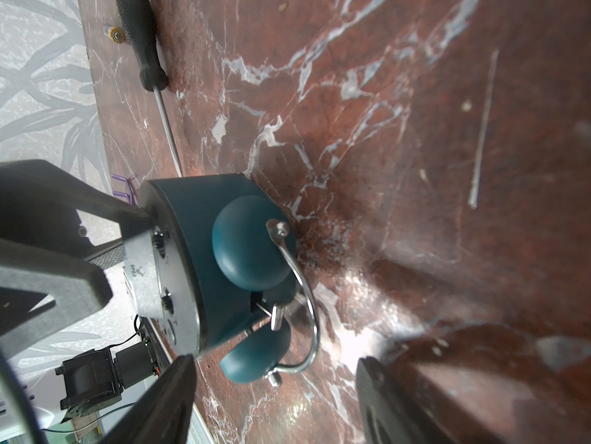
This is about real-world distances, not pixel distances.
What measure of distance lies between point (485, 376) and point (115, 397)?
52.1 centimetres

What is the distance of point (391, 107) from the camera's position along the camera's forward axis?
0.266ft

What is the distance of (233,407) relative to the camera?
0.229 metres

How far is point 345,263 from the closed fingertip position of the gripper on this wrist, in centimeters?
4.6

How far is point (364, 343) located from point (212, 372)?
0.700ft

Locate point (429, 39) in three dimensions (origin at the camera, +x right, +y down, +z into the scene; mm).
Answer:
(36, -46, 71)

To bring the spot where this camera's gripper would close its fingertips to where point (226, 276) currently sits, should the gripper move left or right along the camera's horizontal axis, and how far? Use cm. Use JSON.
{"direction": "left", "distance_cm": 2.0}

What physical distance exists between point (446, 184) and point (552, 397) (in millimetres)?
55

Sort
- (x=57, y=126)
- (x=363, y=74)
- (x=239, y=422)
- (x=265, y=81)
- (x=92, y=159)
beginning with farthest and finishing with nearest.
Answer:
(x=92, y=159)
(x=57, y=126)
(x=239, y=422)
(x=265, y=81)
(x=363, y=74)

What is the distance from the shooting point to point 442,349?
0.275ft

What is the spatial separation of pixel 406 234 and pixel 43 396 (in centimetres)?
54.3

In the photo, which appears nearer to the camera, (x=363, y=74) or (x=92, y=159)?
(x=363, y=74)

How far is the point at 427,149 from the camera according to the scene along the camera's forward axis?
7.6 cm

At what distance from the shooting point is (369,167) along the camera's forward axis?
0.090 m

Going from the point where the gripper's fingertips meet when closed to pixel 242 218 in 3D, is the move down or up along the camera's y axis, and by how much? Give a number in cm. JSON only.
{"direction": "up", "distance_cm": 5.2}

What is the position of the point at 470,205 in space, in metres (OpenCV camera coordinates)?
(0.047, -0.004, 0.072)

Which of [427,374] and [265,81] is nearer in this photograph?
[427,374]

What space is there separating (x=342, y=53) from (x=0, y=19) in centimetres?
73.8

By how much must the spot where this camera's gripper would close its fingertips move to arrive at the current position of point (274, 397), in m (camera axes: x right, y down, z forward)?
(-0.007, 0.060, 0.073)

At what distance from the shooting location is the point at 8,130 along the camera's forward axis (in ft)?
1.518

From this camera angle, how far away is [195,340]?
3.78 inches

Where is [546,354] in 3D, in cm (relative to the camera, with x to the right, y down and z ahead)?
(6.1, 3.0, 6.7)

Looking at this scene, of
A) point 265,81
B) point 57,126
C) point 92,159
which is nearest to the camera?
point 265,81

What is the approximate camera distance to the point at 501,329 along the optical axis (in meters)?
0.072

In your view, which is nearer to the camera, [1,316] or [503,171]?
[503,171]

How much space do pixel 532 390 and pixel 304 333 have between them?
0.281 feet

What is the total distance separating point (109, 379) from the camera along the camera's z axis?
389 mm
